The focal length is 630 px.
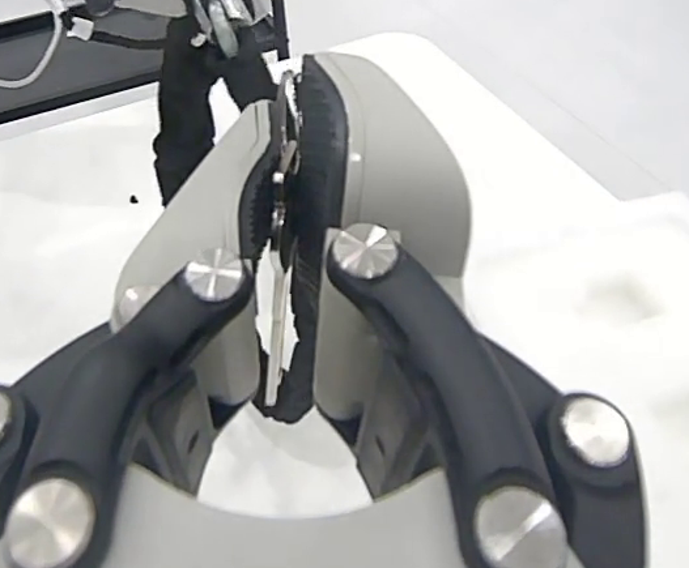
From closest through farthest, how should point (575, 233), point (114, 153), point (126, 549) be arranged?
point (126, 549), point (575, 233), point (114, 153)

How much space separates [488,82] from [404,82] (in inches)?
45.28

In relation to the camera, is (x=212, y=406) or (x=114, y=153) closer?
(x=212, y=406)

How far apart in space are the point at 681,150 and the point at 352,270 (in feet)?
5.410

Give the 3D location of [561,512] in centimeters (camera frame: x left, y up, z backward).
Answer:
(-2.2, -2.4, -7.5)

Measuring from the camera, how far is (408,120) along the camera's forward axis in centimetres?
10.5

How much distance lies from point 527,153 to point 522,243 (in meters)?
0.139

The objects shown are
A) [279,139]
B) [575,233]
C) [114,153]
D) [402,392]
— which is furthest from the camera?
[114,153]

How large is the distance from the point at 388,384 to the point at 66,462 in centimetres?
4.0

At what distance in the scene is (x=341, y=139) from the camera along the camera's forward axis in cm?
10.4

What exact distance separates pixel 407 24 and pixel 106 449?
6.735 feet

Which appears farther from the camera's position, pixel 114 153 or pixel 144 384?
pixel 114 153

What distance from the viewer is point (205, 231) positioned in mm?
97

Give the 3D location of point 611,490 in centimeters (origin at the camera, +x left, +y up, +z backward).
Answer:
(-2.8, -2.1, -7.5)

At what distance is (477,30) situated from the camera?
6.186 feet

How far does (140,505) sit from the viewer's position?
2.67 inches

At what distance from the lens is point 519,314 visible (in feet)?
1.436

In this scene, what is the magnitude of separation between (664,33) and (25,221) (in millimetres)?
1947

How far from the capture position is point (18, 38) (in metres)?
1.165

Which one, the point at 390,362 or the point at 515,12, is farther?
the point at 515,12

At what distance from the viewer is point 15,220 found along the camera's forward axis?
1.805 ft

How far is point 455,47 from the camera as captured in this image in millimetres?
1826

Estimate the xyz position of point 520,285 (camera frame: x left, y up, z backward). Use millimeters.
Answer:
(-117, -2, -452)
